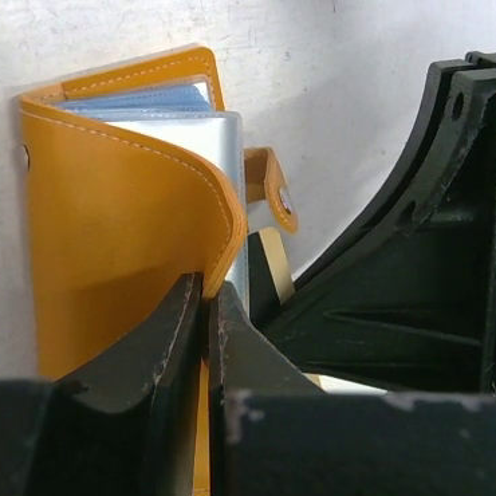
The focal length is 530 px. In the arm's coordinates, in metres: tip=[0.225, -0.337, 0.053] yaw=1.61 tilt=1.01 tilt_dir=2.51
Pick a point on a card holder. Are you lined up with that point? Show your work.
Card holder: pixel (113, 239)
Where the gripper would land if lowered vertically: (128, 268)
Offset right in the picture: about -0.021 m
Offset up in the picture: about 0.016 m
Picture right, in the arm's axes = (cos(yaw), sin(yaw)) = (cos(1.61), sin(1.61)) = (-0.039, 0.999)
Picture up, in the arm's axes = (-sin(yaw), cos(yaw)) = (-0.999, -0.039)
Move = offset right * picture right + offset up * picture up = -0.021 * (-0.039, 0.999) + 0.016 * (-0.999, -0.039) = (-0.015, -0.022) m
Target = tip + move = (0.225, -0.337) + (-0.015, -0.022) = (0.210, -0.359) m
Distance to move = sqrt((-0.015)^2 + (-0.022)^2) = 0.027 m
Lined up (within 0.02 m)? 0.027 >= 0.02, so no
